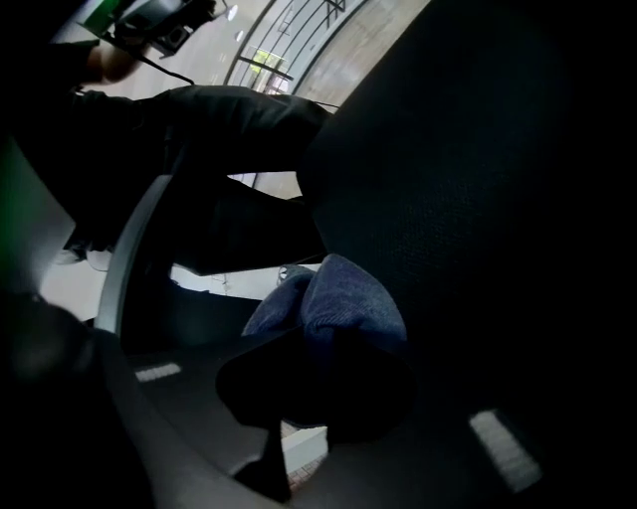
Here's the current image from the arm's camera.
Which of pixel (389, 309) and pixel (357, 195) is at the greater distance from the camera? Answer: pixel (357, 195)
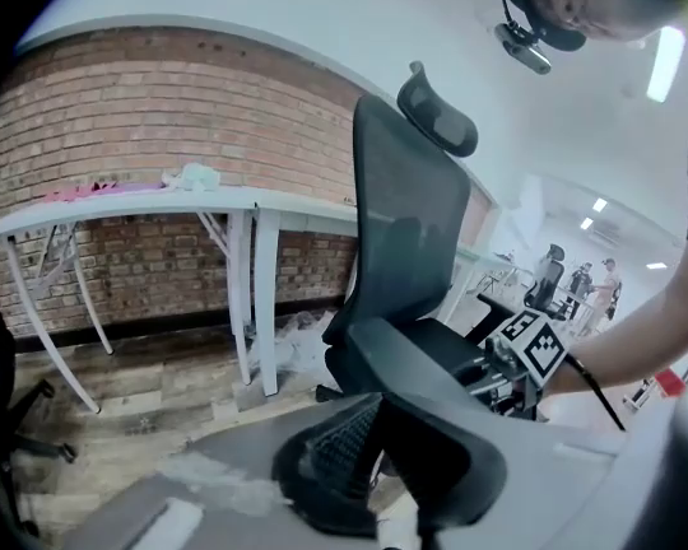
Which of pixel (263, 238) and pixel (398, 321) is at the greater distance from the camera? Answer: pixel (398, 321)
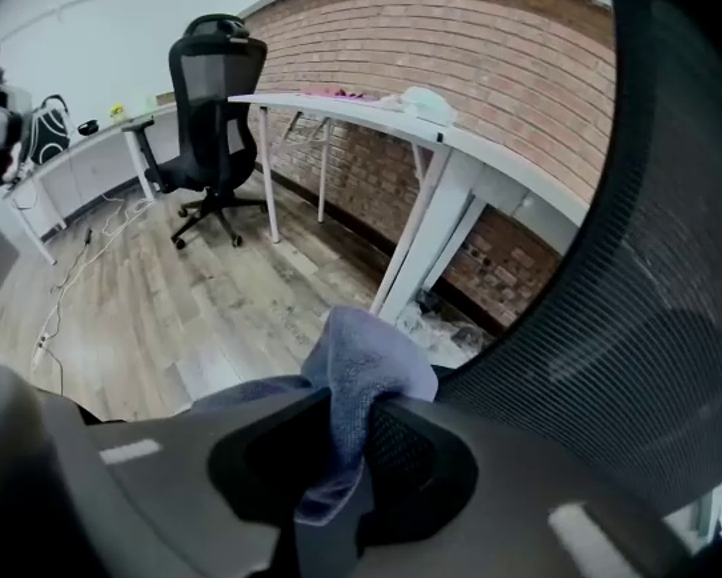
Which of pixel (221, 362) and pixel (401, 157) is at the greater distance from the camera? Answer: pixel (401, 157)
